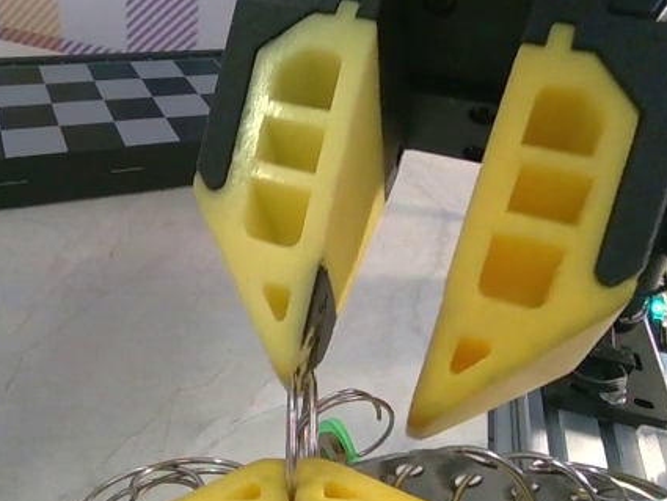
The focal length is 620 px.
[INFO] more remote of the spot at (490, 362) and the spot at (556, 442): spot at (556, 442)
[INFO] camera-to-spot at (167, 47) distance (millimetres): 716
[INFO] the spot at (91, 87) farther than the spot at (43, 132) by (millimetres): 74
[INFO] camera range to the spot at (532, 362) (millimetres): 93
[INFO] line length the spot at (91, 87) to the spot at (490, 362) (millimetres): 486
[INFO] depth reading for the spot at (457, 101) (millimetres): 142
